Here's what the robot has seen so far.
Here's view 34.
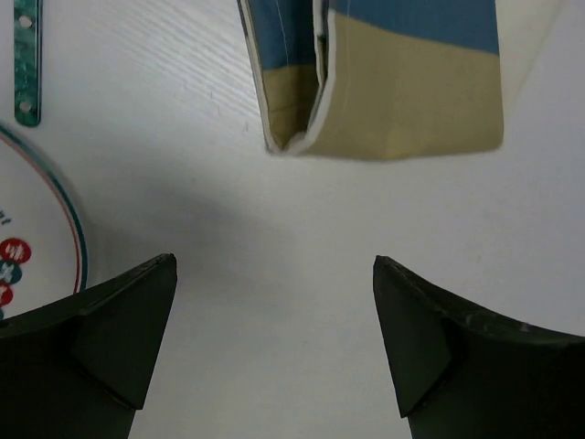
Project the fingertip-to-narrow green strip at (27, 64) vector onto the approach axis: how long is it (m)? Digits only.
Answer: 0.118
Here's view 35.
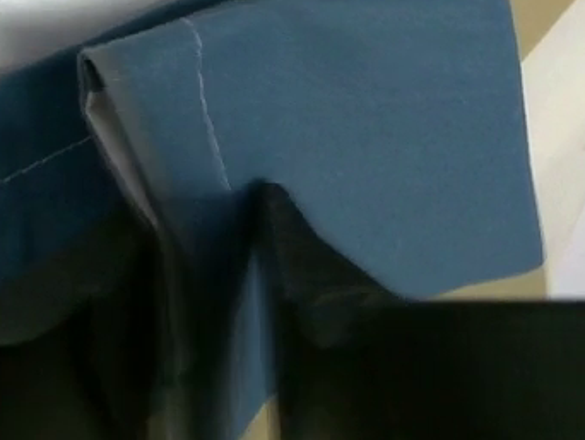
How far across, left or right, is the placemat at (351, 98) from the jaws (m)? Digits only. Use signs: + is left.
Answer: -0.030
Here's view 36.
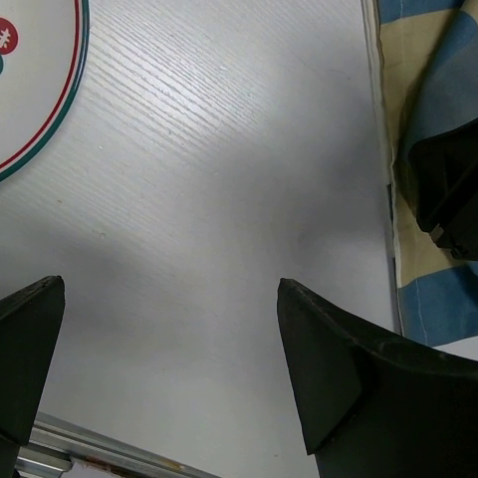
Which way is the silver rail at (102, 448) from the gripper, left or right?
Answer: left
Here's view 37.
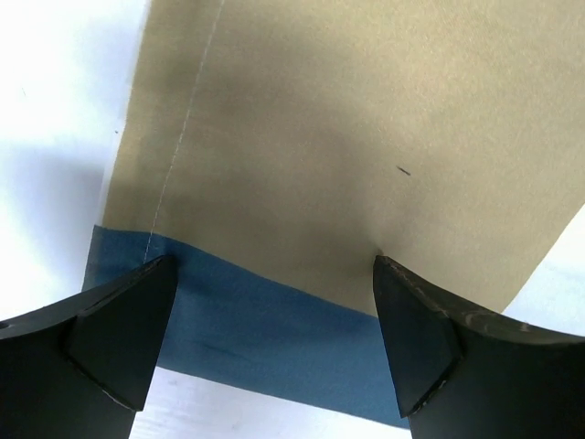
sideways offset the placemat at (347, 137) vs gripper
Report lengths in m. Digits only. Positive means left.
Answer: -0.027
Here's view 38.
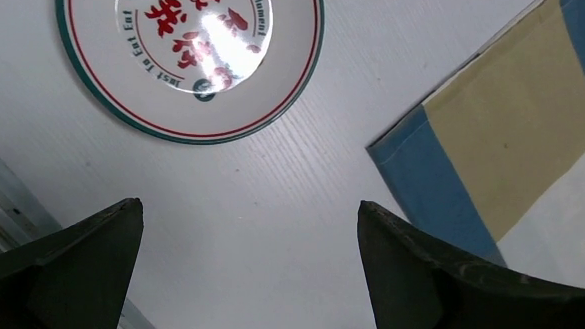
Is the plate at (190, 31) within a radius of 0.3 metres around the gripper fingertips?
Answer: yes
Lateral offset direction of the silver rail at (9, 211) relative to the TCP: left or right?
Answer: left
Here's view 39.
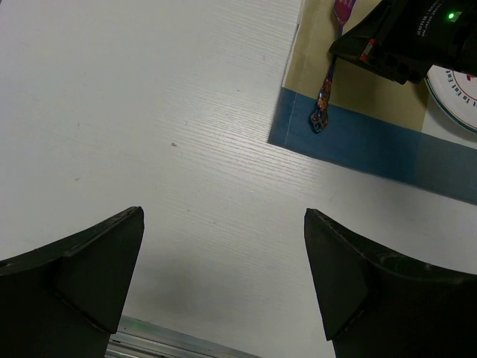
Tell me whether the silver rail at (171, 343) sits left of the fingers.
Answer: yes
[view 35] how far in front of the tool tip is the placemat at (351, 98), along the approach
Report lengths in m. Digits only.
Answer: 0.013
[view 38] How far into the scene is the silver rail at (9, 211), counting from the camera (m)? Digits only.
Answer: 0.295
